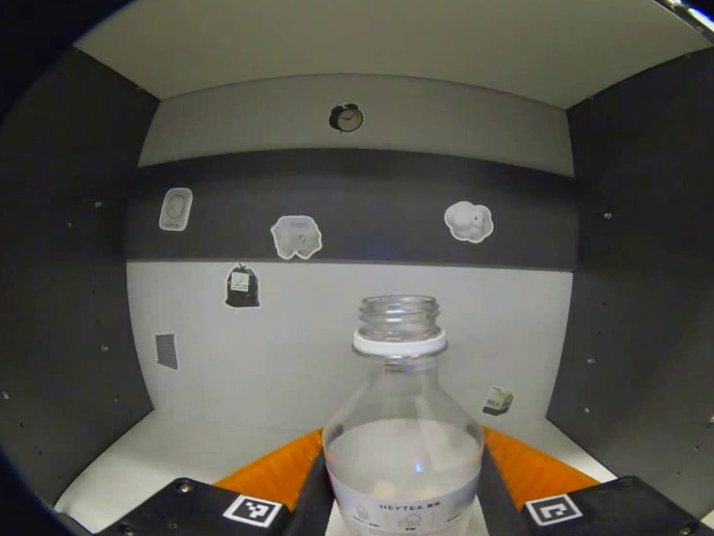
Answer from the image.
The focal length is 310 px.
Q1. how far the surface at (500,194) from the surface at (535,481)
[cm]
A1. 27.2cm

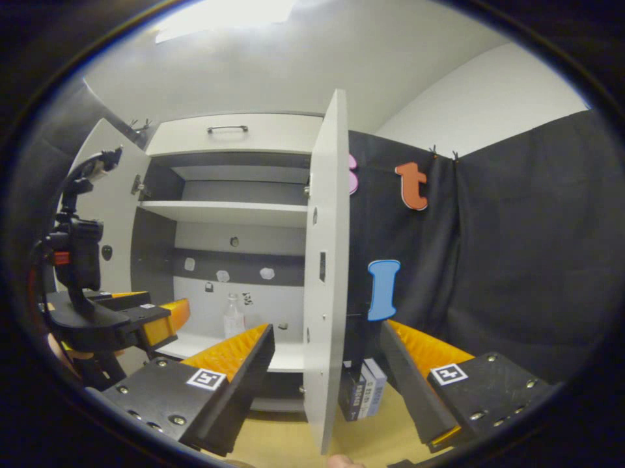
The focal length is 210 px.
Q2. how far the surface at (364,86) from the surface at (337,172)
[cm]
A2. 214.6cm

